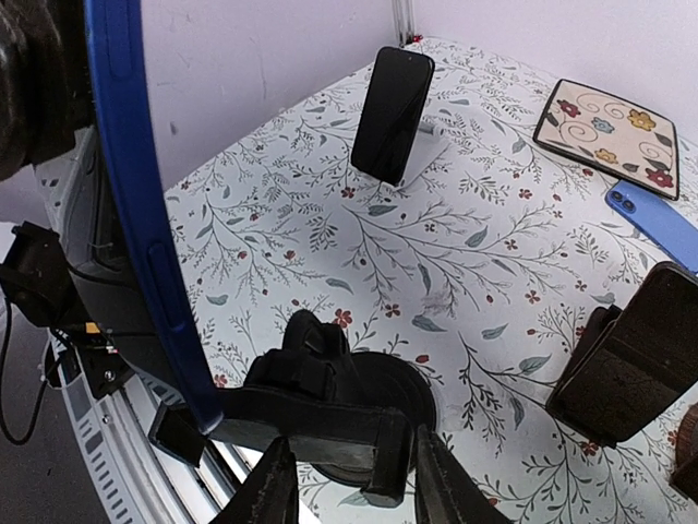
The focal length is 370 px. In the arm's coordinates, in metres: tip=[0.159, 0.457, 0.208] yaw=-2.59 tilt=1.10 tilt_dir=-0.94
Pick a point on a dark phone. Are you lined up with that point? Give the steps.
Dark phone: at (640, 366)
Going straight down, the gripper lands at: (355, 450)
Error right in the picture ≈ 0.164 m
Error up in the picture ≈ 0.036 m
Picture right, in the arm's axes = (cos(yaw), sin(yaw)) = (cos(-2.59), sin(-2.59)) = (-0.852, -0.524)
Picture up, in the arm's axes = (-sin(yaw), cos(yaw)) = (0.524, -0.852)
Move = error right · picture right + error up · picture up = 0.164 · (-0.852, -0.524) + 0.036 · (0.524, -0.852) = (-0.121, -0.117) m
Goal = tip + move = (0.159, 0.457) + (-0.121, -0.117) = (0.038, 0.340) m
Length of the move = √((-0.121)² + (-0.117)²) = 0.168 m
Lined up (within 0.02 m)? 0.168 ≥ 0.02, so no
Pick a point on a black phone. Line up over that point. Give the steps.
Black phone: at (400, 79)
Going straight down, the gripper lands at: (355, 450)
Error right in the picture ≈ 0.045 m
Error up in the picture ≈ 0.352 m
Picture right, in the arm's axes = (cos(yaw), sin(yaw)) = (cos(-2.59), sin(-2.59)) = (-0.852, -0.524)
Picture up, in the arm's axes = (-sin(yaw), cos(yaw)) = (0.524, -0.852)
Move = error right · picture right + error up · picture up = 0.045 · (-0.852, -0.524) + 0.352 · (0.524, -0.852) = (0.146, -0.323) m
Goal = tip + move = (0.159, 0.457) + (0.146, -0.323) = (0.305, 0.134) m
Length of the move = √(0.146² + (-0.323)²) = 0.354 m
Lined up before the move (within 0.02 m)? 0.354 ≥ 0.02, so no
